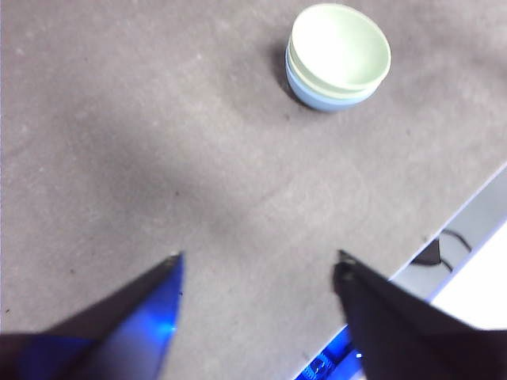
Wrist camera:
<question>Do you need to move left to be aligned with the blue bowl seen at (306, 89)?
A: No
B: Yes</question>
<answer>A</answer>
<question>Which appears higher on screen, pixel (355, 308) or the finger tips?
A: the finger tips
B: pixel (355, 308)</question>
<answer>A</answer>
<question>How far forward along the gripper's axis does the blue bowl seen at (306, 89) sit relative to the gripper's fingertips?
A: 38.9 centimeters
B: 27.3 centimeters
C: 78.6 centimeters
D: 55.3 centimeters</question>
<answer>A</answer>
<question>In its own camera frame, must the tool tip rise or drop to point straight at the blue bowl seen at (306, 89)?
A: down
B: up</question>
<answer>B</answer>
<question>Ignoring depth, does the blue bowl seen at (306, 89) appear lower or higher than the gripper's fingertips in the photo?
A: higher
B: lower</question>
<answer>A</answer>
